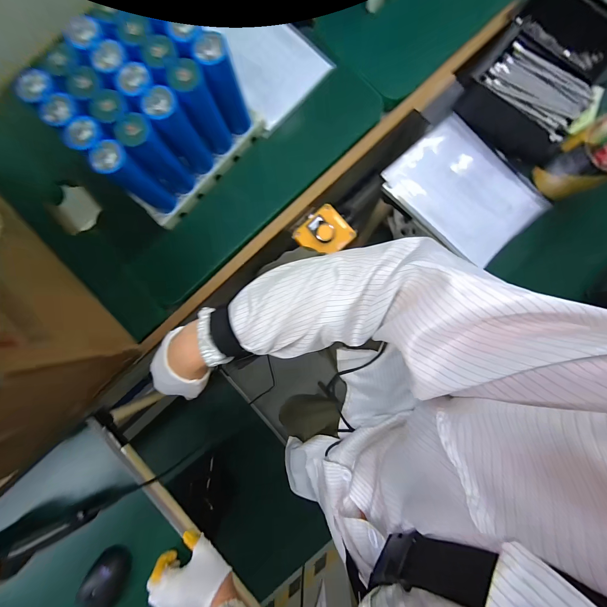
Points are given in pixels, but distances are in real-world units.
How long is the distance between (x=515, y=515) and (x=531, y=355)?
0.091 m

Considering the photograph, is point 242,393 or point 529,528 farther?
point 242,393

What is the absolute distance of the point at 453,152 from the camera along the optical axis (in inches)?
18.96

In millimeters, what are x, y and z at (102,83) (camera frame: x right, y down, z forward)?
(-233, -255, 318)

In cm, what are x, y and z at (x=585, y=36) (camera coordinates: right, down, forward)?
(51.5, -48.7, 50.0)

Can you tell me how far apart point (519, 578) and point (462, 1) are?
2.567 ft

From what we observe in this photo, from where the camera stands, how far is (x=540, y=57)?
0.421 metres

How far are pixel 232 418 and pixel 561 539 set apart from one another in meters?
1.085

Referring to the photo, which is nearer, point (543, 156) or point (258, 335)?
point (258, 335)

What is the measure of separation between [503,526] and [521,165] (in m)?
0.566

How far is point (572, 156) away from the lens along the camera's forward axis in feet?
1.326

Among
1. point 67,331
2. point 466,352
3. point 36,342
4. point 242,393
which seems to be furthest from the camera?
point 242,393

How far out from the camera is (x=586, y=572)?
0.123 metres

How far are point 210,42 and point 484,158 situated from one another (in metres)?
0.455

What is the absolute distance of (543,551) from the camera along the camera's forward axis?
135 millimetres

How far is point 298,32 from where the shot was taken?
449 mm

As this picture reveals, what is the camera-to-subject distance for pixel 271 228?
1.519 ft

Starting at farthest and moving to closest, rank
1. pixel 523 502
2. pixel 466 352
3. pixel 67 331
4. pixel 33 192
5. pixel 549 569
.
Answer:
pixel 33 192 → pixel 67 331 → pixel 466 352 → pixel 523 502 → pixel 549 569

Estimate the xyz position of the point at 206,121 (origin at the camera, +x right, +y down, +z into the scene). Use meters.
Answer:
(-0.132, -0.247, 0.373)

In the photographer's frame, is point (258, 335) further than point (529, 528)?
Yes

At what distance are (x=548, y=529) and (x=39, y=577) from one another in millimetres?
1032

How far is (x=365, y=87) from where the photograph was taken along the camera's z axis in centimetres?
45.3

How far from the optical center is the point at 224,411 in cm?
114.7
